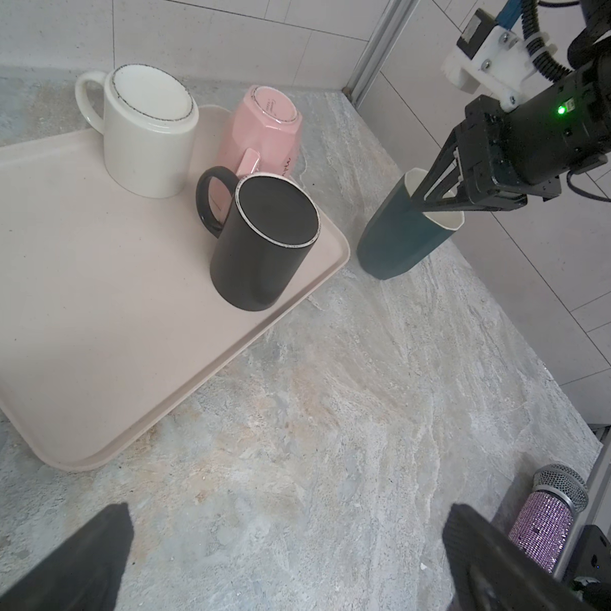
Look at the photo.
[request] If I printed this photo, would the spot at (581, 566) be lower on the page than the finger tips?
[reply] yes
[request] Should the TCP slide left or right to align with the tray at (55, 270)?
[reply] left
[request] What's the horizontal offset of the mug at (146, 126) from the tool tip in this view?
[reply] 125 mm to the left
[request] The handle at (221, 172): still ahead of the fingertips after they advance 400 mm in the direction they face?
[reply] no
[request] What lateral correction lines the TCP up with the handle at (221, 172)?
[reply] 63 mm to the left
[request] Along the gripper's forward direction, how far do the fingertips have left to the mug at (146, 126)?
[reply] approximately 275 mm
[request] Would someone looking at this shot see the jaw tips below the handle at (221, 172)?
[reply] yes
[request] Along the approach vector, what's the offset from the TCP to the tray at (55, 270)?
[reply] approximately 212 mm
